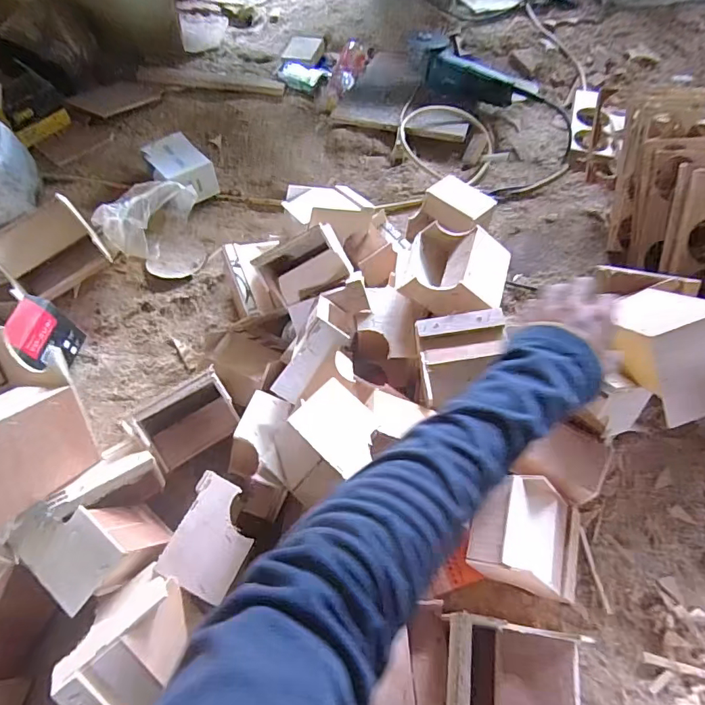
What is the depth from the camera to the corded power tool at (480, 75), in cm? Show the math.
Edges: (417, 34), (538, 99)
Actual span across the line of sight ≈ 28.5 cm
Span in pixels = sqrt((538 - 417)^2 + (99 - 34)^2) = 137 px
Focal length ≈ 480 px
Distance = focal length * actual span / span in pixels = 480 * 28.5 / 137 = 99.9 cm
